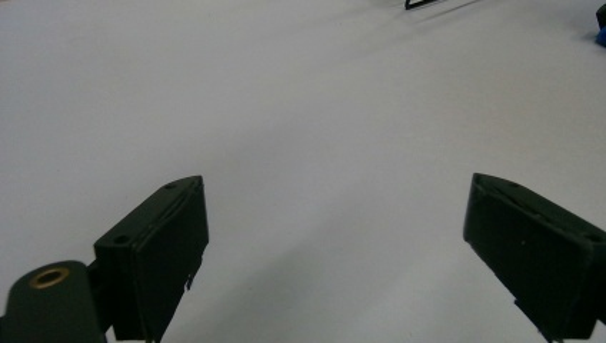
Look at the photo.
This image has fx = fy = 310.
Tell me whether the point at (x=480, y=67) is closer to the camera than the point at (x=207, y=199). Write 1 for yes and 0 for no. 0
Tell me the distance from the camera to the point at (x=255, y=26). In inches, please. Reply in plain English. The point at (x=255, y=26) lies at roughly 11.3 in from the camera.
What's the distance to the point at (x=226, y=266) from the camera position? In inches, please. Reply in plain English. The point at (x=226, y=266) is at a depth of 5.8 in.
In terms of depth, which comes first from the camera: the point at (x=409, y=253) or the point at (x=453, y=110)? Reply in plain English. Between the point at (x=409, y=253) and the point at (x=453, y=110), the lens is nearest to the point at (x=409, y=253).
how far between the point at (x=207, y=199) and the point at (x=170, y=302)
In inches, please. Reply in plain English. The actual distance between the point at (x=207, y=199) and the point at (x=170, y=302) is close to 3.9 in.
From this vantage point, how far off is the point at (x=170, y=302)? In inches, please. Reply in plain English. Judging by eye, the point at (x=170, y=302) is 2.9 in from the camera.
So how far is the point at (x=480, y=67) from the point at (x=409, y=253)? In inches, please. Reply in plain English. The direct distance between the point at (x=480, y=67) and the point at (x=409, y=253) works out to 8.1 in.
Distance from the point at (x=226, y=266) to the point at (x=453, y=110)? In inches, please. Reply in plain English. The real-world distance between the point at (x=453, y=110) and the point at (x=226, y=266) is approximately 7.7 in.
